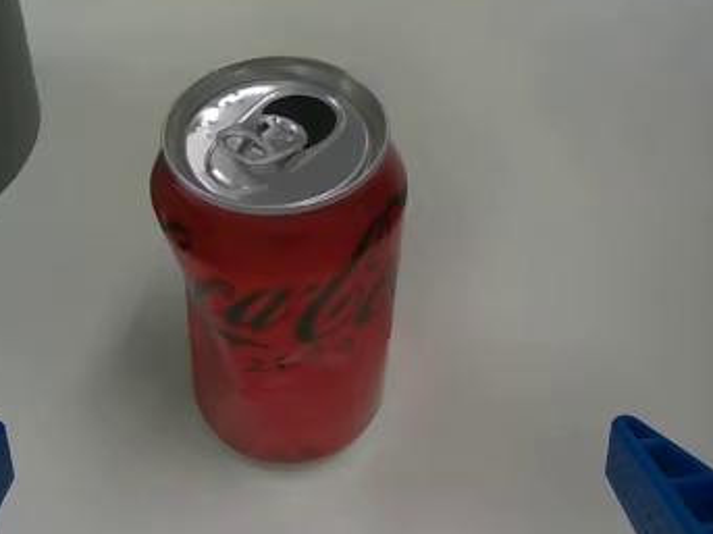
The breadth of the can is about 5.5 centimetres.
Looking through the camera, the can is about 18.6 centimetres away.
